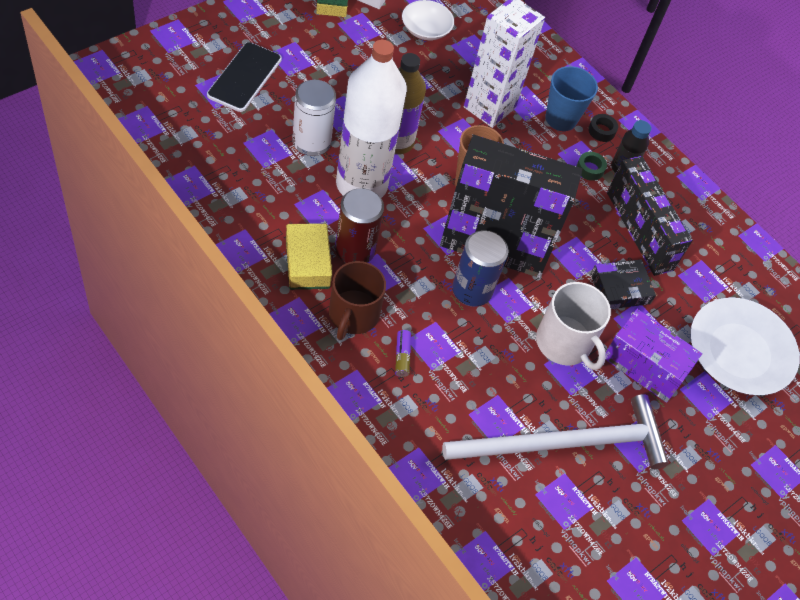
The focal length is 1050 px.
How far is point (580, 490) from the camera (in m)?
1.511
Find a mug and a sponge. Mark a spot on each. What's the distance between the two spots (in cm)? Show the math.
Mug: pixel (578, 315), depth ≈ 164.9 cm
Sponge: pixel (308, 256), depth ≈ 161.7 cm
Difference in the image plane ≈ 43.2 cm
Depth difference = 164.9 − 161.7 = 3.2 cm
Distance = √(difference in the image plane² + depth difference²) = √(43.2² + 3.2²) = 43.3 cm
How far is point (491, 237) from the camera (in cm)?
157.9
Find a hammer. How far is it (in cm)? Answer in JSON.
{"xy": [572, 439], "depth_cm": 152.6}
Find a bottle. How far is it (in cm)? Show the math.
Pixel: (371, 122)
Edge pixels: (344, 115), (399, 122)
Size in the image = √((399 − 344)² + (122 − 115)²) = 55 px
Physical size ≈ 8.5 cm
Distance = focal length × physical size ÷ size in the image = 1050 × 8.5 ÷ 55 = 162.3 cm
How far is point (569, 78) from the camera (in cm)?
185.5
